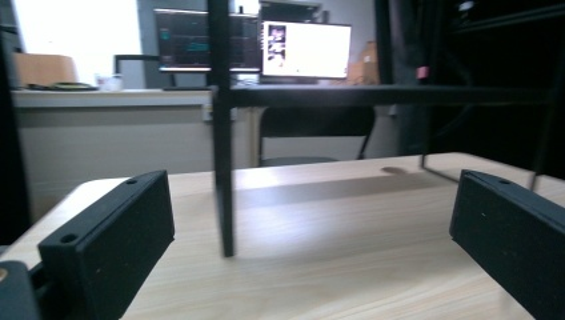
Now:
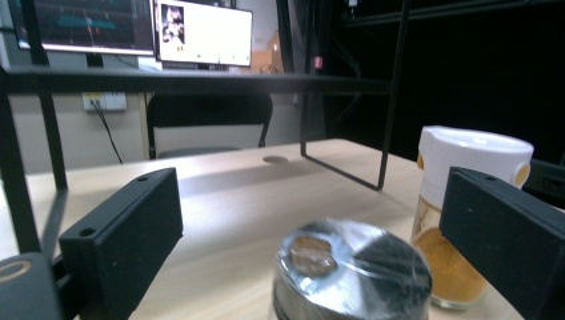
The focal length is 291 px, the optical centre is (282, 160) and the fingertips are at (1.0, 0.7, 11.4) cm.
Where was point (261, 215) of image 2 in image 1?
[383, 225]
